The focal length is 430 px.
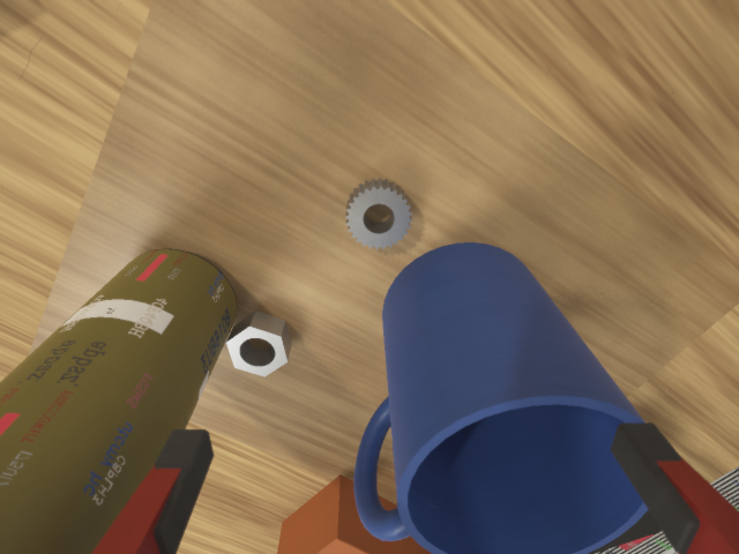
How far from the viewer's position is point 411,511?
133mm

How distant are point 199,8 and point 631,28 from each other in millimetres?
153

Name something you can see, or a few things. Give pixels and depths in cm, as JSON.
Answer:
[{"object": "mug", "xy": [509, 462], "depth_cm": 17.5}, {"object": "can", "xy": [106, 399], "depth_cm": 11.5}, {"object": "gear", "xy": [382, 229], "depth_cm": 18.1}, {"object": "nut", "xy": [254, 354], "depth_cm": 21.3}]

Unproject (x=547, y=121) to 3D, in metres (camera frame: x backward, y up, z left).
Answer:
(-0.170, 0.061, -0.070)

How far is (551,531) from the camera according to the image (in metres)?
0.148

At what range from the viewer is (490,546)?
5.77 inches

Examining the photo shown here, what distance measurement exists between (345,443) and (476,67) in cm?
20.3

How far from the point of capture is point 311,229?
0.620 ft

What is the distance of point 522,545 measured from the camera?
14.7 cm

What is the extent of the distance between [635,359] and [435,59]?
0.592ft

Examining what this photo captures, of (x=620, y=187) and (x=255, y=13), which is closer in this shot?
(x=255, y=13)

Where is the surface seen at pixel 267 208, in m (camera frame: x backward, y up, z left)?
(-0.184, 0.029, 0.043)

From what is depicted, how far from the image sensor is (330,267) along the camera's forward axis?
19.8 cm

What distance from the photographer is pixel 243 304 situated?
0.676 ft

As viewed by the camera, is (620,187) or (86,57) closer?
(86,57)

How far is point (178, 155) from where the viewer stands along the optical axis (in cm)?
17.3

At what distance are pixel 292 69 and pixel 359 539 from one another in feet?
0.769
